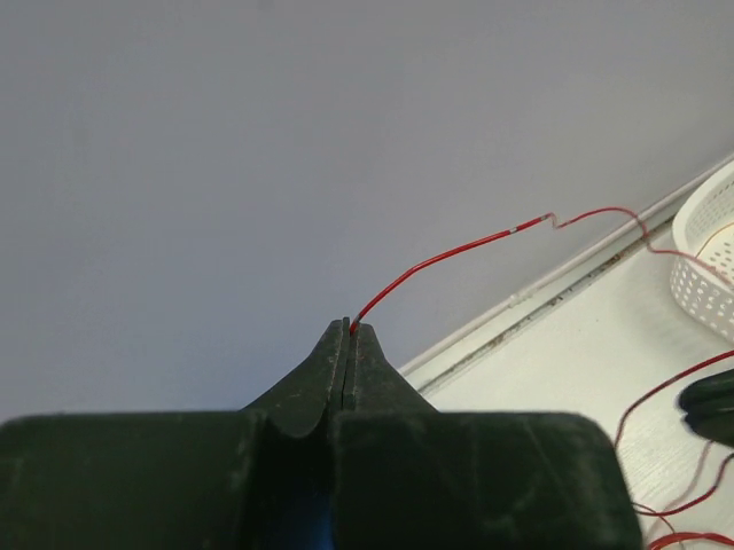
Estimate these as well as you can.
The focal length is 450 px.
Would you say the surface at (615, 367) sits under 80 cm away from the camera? Yes
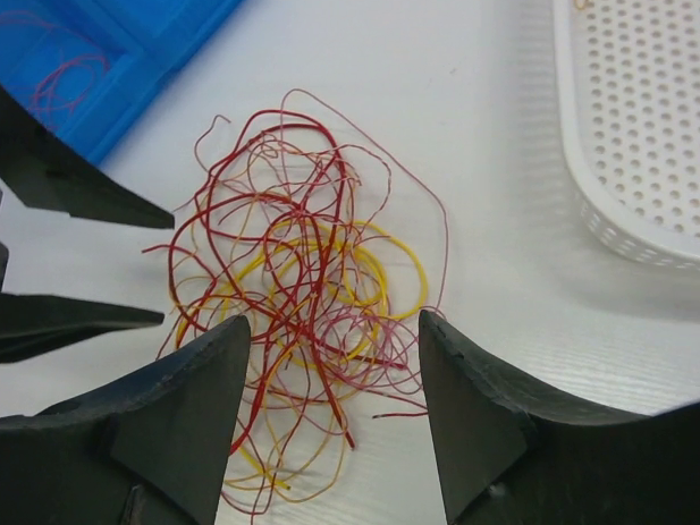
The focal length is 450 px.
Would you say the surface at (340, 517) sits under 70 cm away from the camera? Yes
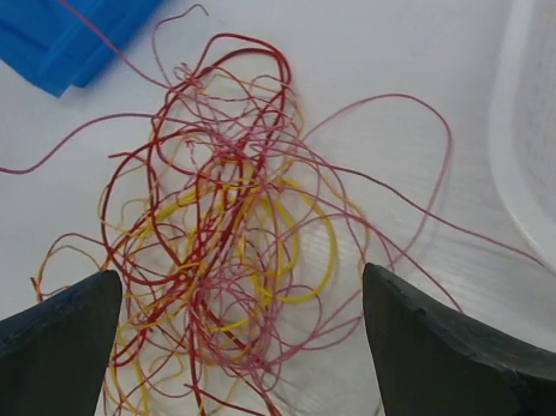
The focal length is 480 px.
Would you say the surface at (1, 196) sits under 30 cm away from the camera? No
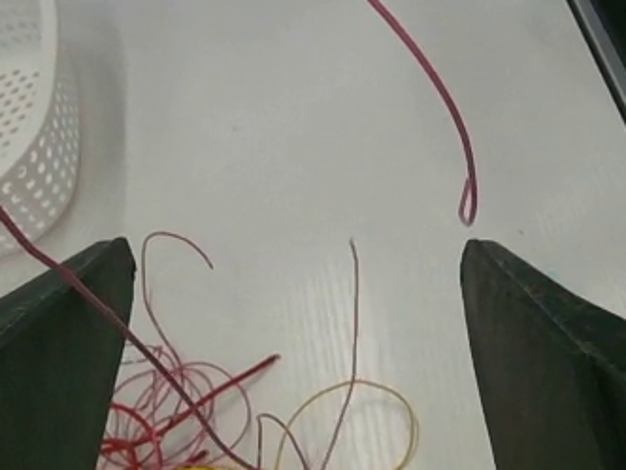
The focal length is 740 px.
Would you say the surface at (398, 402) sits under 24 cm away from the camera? No
